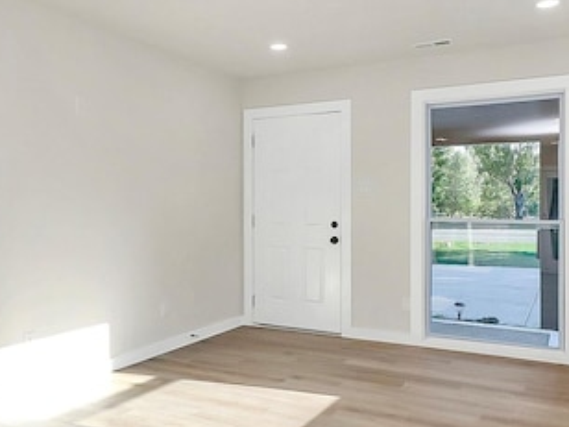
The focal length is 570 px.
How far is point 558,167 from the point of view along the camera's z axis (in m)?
4.72

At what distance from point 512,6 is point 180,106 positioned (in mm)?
2728

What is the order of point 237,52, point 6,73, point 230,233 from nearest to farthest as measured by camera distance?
1. point 6,73
2. point 237,52
3. point 230,233

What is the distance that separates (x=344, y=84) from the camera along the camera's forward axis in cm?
541

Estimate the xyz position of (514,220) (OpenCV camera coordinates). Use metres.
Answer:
(1.94, 0.06, 4.95)

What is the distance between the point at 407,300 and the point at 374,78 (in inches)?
80.2

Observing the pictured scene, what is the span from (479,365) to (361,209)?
1676 mm

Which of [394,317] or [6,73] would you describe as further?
[394,317]

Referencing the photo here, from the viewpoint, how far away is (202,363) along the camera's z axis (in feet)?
14.7

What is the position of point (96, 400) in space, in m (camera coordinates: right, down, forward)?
(-1.21, 1.20, 3.59)

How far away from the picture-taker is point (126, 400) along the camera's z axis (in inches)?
142

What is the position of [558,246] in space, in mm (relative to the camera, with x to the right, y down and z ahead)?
(2215, 270, 4746)

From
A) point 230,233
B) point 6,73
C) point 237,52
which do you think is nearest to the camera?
point 6,73

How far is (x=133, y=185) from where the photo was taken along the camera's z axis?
447cm

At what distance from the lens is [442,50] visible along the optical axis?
4.86 m

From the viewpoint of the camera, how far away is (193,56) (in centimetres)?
497

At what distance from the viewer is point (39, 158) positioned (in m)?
3.66

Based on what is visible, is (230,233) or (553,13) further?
(230,233)

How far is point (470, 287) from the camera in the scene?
208 inches

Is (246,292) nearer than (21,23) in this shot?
No

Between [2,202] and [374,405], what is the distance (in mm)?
2623

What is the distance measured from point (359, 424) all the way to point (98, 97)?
2.87m

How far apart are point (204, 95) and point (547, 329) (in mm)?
3693
